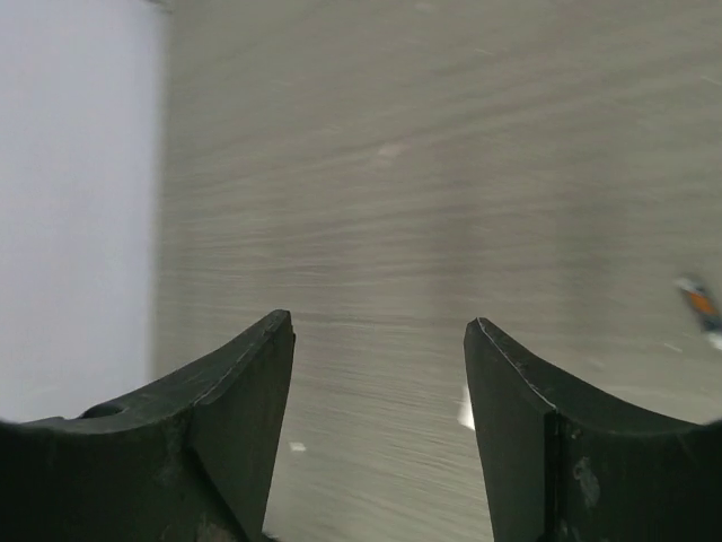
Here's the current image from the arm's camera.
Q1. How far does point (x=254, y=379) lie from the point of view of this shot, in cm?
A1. 10.7

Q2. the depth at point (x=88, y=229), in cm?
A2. 71.8

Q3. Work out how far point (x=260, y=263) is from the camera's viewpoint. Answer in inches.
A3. 21.5

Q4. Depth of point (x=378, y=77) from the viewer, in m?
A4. 0.443

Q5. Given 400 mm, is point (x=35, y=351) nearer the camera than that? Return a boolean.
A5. False

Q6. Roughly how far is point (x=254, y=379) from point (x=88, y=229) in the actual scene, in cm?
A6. 71.7

